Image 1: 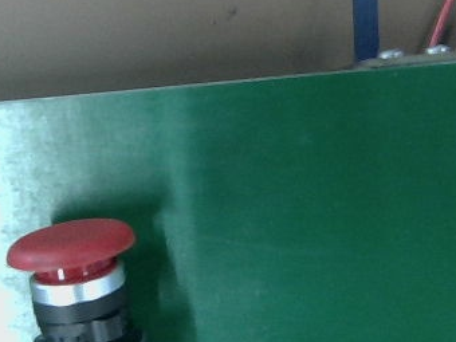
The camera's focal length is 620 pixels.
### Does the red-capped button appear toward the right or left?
left

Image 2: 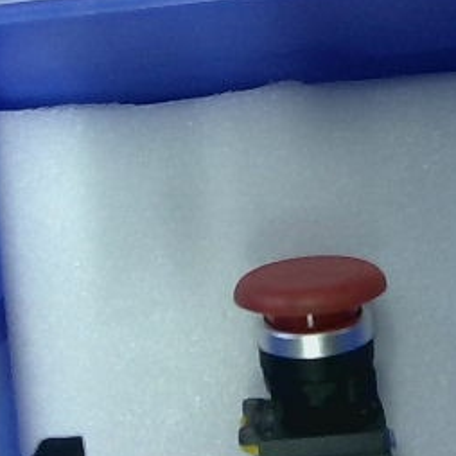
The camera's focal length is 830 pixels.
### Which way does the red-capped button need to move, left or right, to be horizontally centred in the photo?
left

